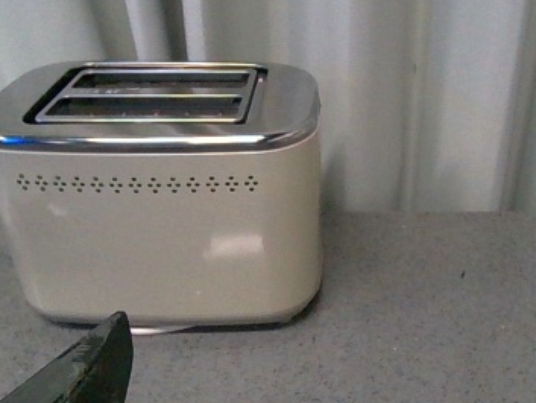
What's the distance to the toaster from the camera position? Give it in cm.
41.8
Figure out whether the toaster lies left or right of the hand.
left
